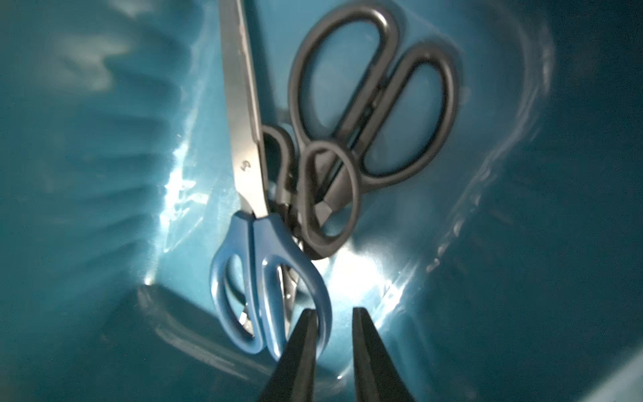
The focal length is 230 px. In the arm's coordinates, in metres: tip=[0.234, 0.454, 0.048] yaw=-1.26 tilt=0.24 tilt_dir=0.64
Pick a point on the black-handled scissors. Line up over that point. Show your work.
Black-handled scissors: pixel (351, 182)
Where the gripper would land: (323, 328)
Error right in the picture ≈ 0.010 m
Error up in the picture ≈ 0.055 m
Picture right, in the arm's axes = (cos(yaw), sin(yaw)) = (cos(-1.26), sin(-1.26)) = (0.306, -0.952)
Picture up, in the arm's axes = (-sin(yaw), cos(yaw)) = (0.952, 0.306)
Move = error right × picture right + error up × picture up = 0.010 × (0.306, -0.952) + 0.055 × (0.952, 0.306) = (0.055, 0.007) m
Goal = tip + move = (0.234, 0.454) + (0.055, 0.007) = (0.289, 0.461) m
Length of the move = √(0.055² + 0.007²) = 0.055 m
Lined up before the move (within 0.02 m)? 0.055 ≥ 0.02, so no
